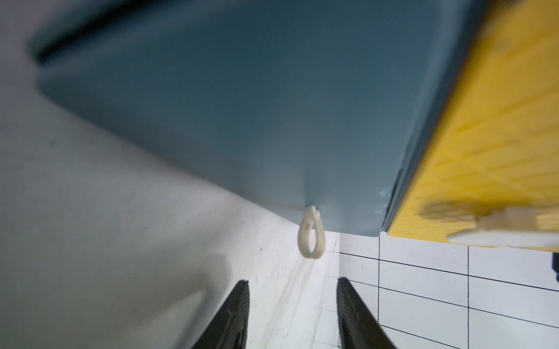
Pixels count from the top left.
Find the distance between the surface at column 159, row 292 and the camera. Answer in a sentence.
The surface at column 159, row 292 lies at roughly 0.065 metres from the camera.
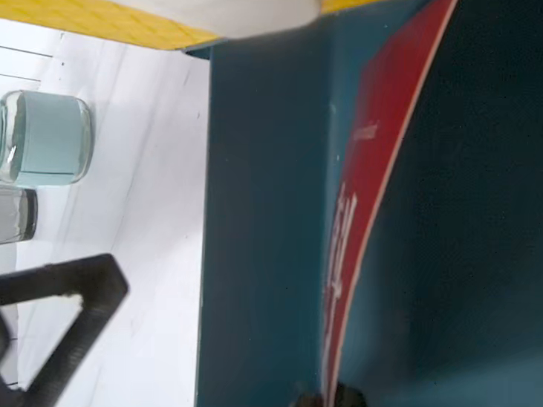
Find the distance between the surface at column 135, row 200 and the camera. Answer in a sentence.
The surface at column 135, row 200 lies at roughly 0.403 metres from the camera.
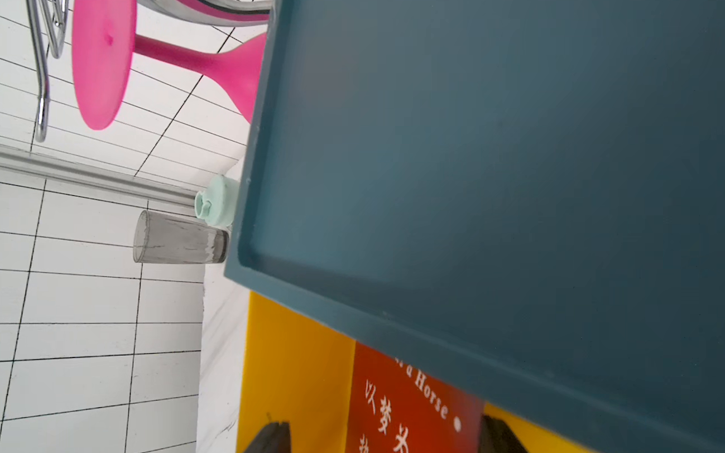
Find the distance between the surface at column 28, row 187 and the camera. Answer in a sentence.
The surface at column 28, row 187 lies at roughly 0.723 metres from the camera.
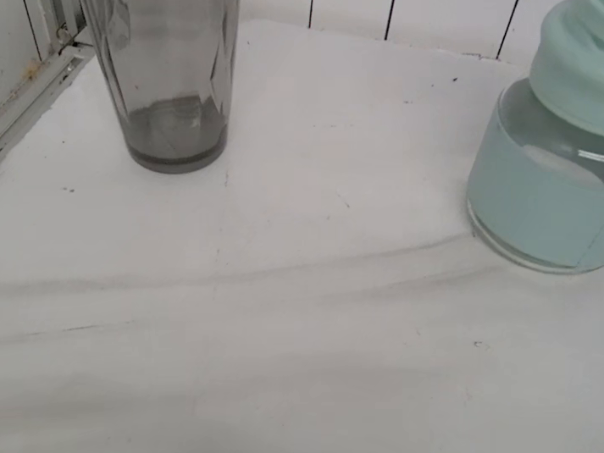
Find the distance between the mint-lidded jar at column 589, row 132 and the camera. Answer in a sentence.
The mint-lidded jar at column 589, row 132 lies at roughly 0.241 metres from the camera.
